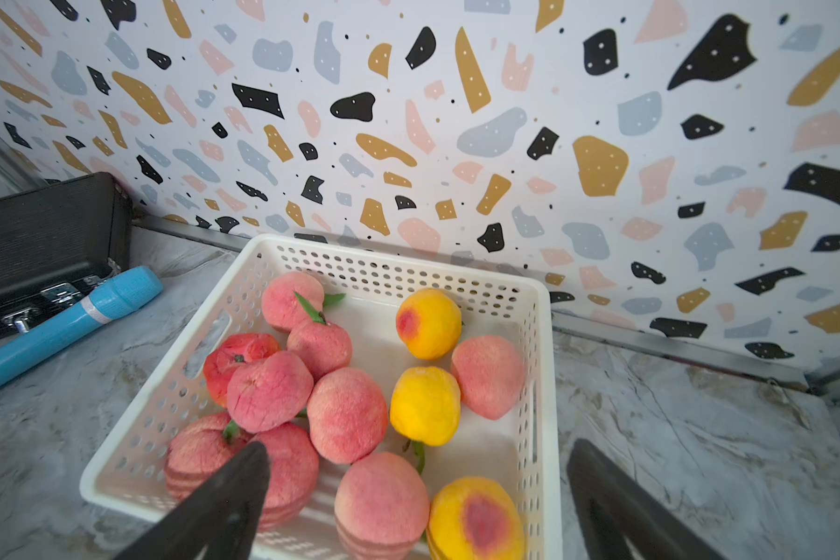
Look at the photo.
[request] Can you see if the white perforated plastic basket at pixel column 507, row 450 is left of the fingertips? (Y/N)
[reply] N
[request] What left-right shift would put the TCP in line with the peach at pixel column 346, row 405 (mm)?
[reply] left by 62mm
[request] If the hand keeps moving straight where it points, how far until the fingertips are level with the peach at pixel column 346, row 405 (mm)?
[reply] approximately 126mm
